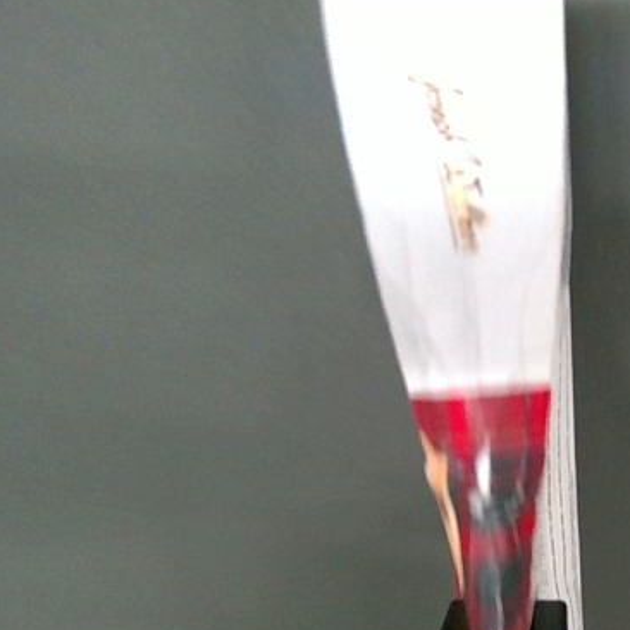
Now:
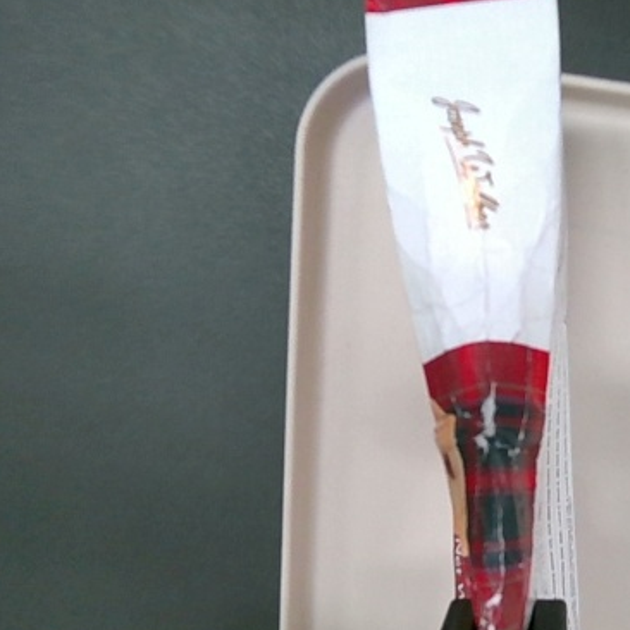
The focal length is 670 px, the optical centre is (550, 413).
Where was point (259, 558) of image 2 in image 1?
out of view
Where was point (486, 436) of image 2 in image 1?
moved
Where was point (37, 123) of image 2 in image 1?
out of view
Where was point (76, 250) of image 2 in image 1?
out of view
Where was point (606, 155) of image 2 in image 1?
out of view
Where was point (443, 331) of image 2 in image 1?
moved
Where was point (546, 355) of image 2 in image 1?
moved
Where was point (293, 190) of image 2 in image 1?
out of view
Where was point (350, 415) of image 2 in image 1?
out of view
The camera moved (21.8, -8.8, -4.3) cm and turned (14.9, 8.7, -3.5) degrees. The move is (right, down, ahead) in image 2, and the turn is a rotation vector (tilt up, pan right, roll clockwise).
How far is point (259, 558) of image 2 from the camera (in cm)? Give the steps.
Match in image 1: out of view, so can't triangulate
Depth by eye ≈ 26.0 cm
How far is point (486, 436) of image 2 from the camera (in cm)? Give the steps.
Match in image 1: it moved, so can't triangulate
Depth by eye ≈ 12.9 cm
